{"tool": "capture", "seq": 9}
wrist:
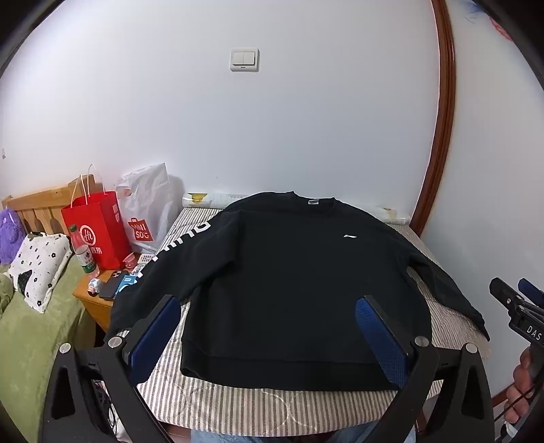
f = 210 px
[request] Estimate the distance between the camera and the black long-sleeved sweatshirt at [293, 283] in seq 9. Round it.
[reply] About 46 cm.
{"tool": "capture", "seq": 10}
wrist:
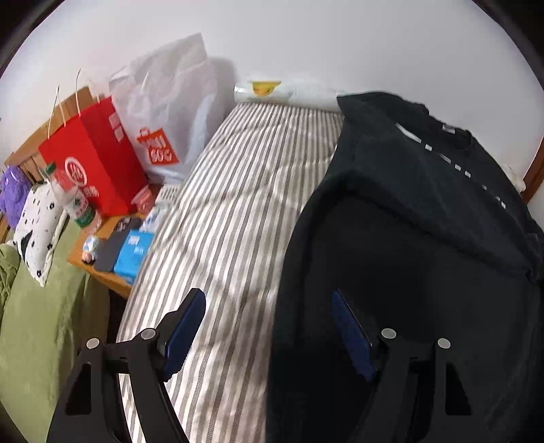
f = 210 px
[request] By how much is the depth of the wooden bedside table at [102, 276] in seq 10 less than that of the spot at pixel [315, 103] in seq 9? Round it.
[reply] 27 cm.
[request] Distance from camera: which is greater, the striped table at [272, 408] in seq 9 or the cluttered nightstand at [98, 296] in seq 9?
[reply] The cluttered nightstand.
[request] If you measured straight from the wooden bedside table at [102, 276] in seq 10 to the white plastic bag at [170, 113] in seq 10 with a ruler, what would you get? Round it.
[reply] About 35 cm.
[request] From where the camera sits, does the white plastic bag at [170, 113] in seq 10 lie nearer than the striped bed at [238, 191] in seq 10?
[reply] No.
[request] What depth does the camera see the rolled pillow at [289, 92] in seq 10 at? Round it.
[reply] About 32 cm.
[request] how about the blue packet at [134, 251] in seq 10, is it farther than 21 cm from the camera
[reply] Yes.
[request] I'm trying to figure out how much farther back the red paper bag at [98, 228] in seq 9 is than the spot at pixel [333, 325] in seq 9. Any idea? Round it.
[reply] About 17 cm.
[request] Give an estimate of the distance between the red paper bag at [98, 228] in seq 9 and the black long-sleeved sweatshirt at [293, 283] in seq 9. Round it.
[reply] About 65 cm.
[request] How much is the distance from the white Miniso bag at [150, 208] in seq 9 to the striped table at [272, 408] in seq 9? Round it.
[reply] About 66 cm.
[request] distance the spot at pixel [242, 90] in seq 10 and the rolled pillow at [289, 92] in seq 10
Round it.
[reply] About 9 cm.
